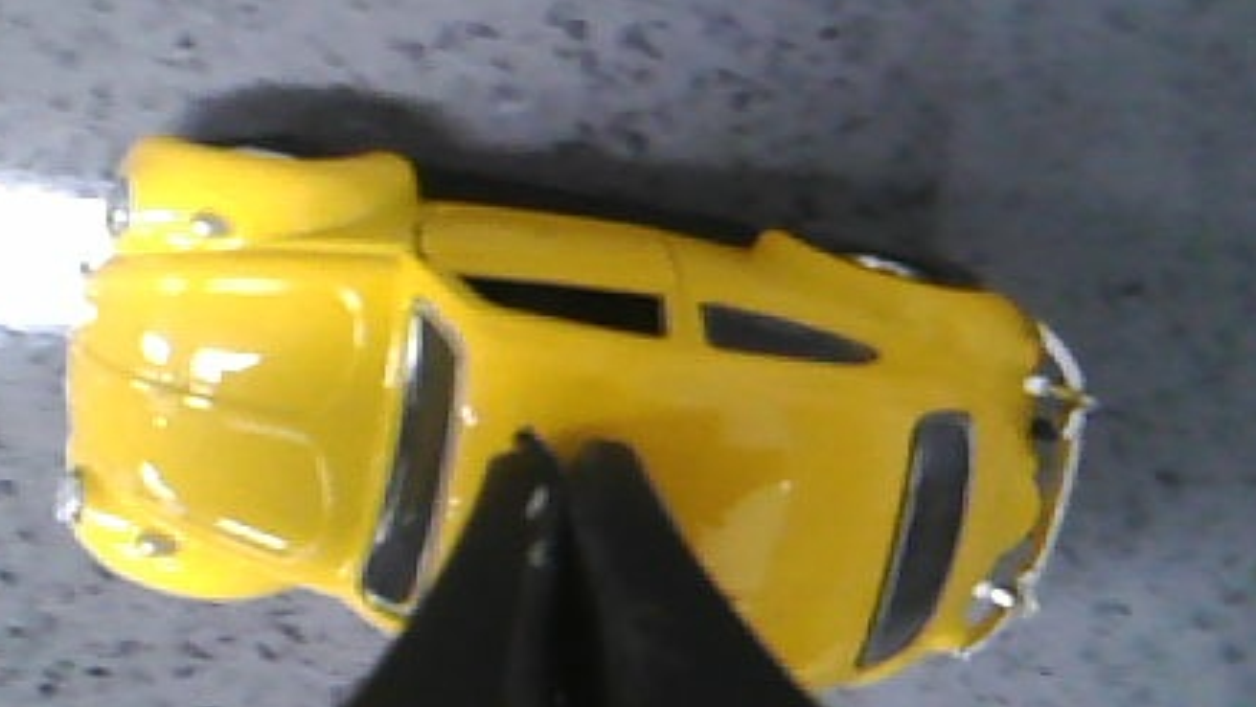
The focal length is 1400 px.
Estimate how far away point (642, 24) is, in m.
0.162
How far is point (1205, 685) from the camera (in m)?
0.179
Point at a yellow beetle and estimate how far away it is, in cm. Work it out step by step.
Position in the image: (311, 346)
Endpoints: (70, 340), (1066, 498)
Span in the image = √((1066 - 70)² + (498 - 340)²) = 1008 px
Real span ≈ 10.2 cm
Depth = focal length × real span / span in the image = 1400 × 10.2 / 1008 = 14.2 cm
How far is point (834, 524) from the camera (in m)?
0.131
